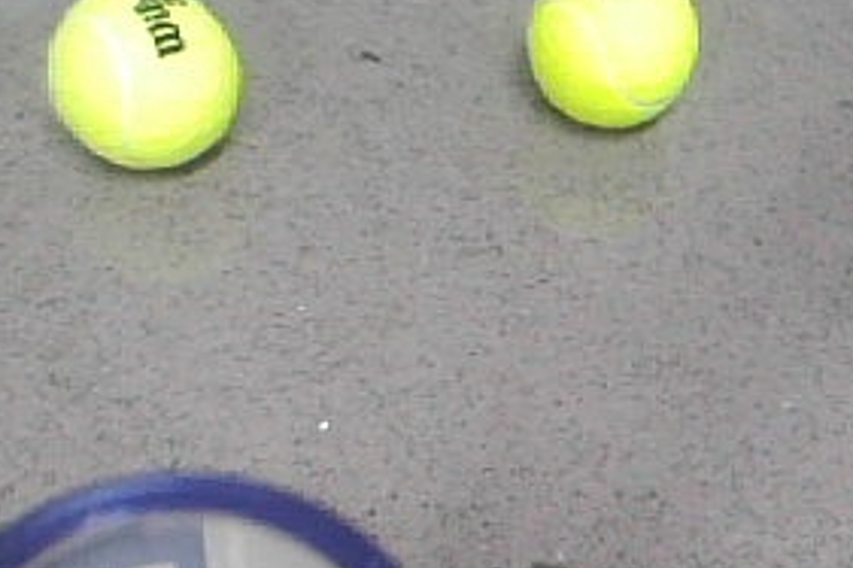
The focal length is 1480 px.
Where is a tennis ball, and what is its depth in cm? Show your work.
Pixel: (141, 68)
Endpoints: (50, 75), (241, 75)
Span in the image = 241 - 50 = 191 px
Physical span ~ 6.7 cm
Distance = focal length * physical span / span in the image = 1480 * 6.7 / 191 = 51.9 cm
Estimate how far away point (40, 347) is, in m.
0.51
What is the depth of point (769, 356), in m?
0.54
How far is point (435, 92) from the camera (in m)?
0.61
